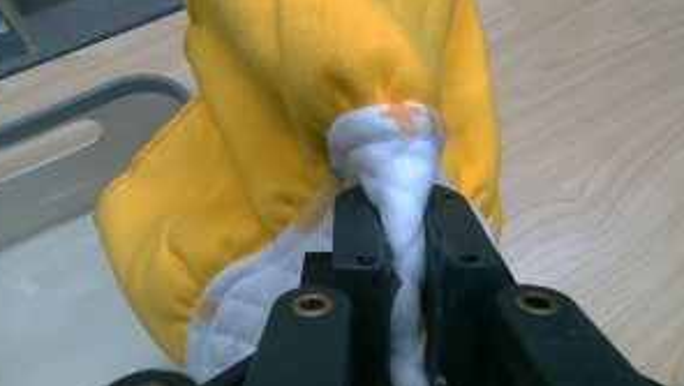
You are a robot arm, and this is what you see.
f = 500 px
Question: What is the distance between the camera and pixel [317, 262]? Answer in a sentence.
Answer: Pixel [317, 262] sits about 9.4 cm away.

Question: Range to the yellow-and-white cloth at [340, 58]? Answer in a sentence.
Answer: The camera is 9.3 cm from the yellow-and-white cloth at [340, 58].

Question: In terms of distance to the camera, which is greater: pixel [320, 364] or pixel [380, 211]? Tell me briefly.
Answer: Farther: pixel [380, 211]

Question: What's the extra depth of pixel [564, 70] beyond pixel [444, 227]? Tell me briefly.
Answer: Approximately 32.3 cm.

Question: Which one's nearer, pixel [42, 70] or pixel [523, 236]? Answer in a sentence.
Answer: Pixel [523, 236] is nearer the lens.

